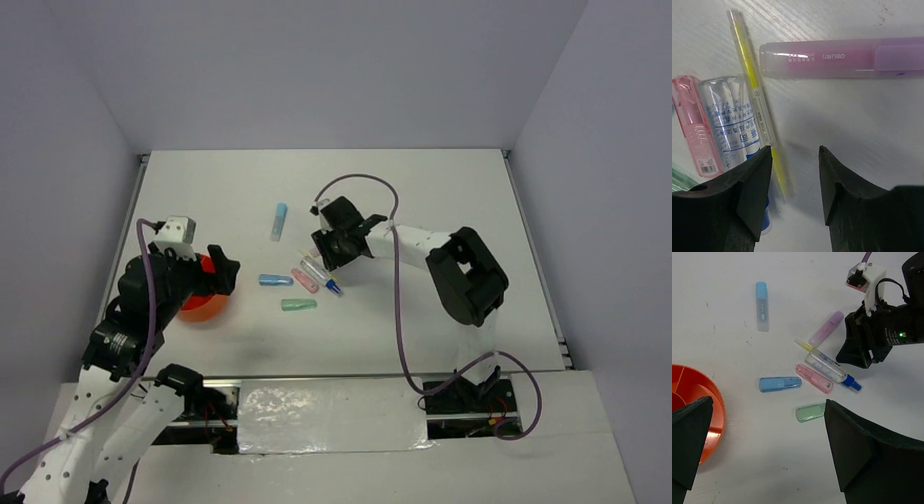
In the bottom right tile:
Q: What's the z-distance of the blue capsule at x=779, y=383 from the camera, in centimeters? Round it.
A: 39 cm.
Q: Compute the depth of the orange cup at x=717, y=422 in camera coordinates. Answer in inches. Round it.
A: That's 13 in.
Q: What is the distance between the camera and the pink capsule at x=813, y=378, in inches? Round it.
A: 16 in, roughly.
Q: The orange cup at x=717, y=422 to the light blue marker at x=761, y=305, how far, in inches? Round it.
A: ~10 in
